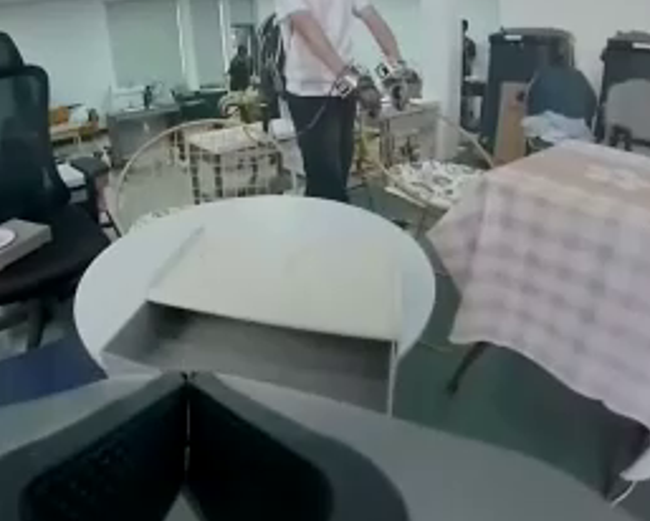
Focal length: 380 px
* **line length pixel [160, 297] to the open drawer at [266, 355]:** 12 centimeters.
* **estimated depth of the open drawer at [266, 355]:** 37 centimeters.
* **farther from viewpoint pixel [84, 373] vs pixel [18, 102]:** Pixel [18, 102].
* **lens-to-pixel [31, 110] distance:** 101 centimeters.
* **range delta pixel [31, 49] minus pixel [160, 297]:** 330 centimeters.
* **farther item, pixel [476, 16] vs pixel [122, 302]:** Pixel [476, 16].
